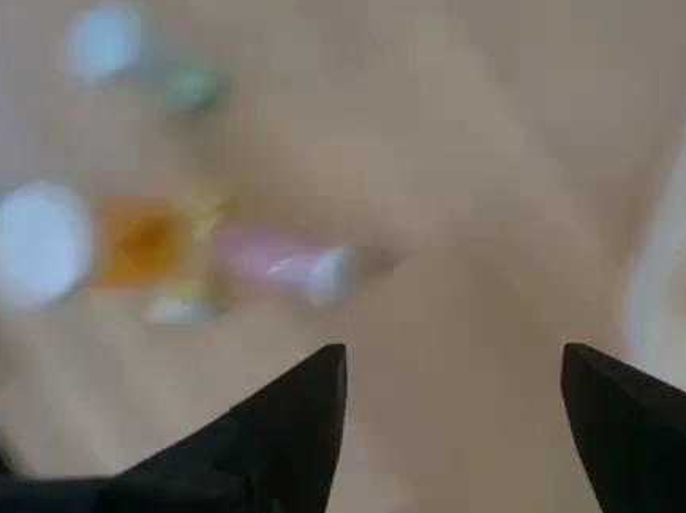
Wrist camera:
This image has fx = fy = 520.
Prompt: Estimate how much forward motion is left before the fingertips come level with the white cap near (37,254). Give it in cm. Just the number.
Response: 9.2

Prompt: Looking at the image, how far left or right of the fingertips is the white cap near (37,254) (cm)? Just the number. Positive means right.
Response: -15.9

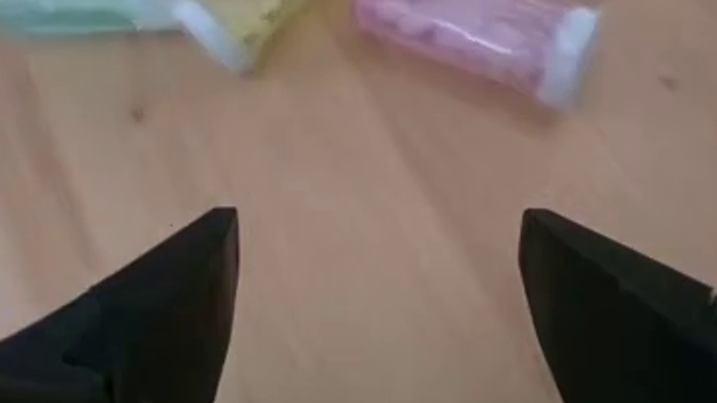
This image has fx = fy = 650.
Prompt: Estimate how much forward motion is left before the fingertips come level with the yellow bottle near (237,12). Give it in cm. Just the number.
Response: 9.0

Prompt: Looking at the image, how far left or right of the fingertips is the yellow bottle near (237,12) (cm)? Just the number. Positive means right.
Response: -3.8

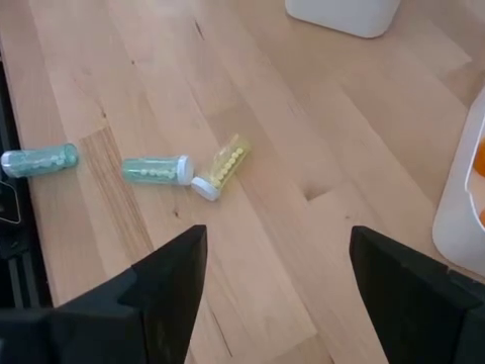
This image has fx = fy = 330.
Prompt: Estimate how much forward motion is left before the fingertips come level with the pale teal bottle near (150,170). Give it in cm. Just the number.
Response: 18.9

Prompt: Looking at the image, how far left or right of the fingertips is the yellow-green bottle near (208,183) (cm)? Just the number. Use signs: + is right.
Response: -5.1

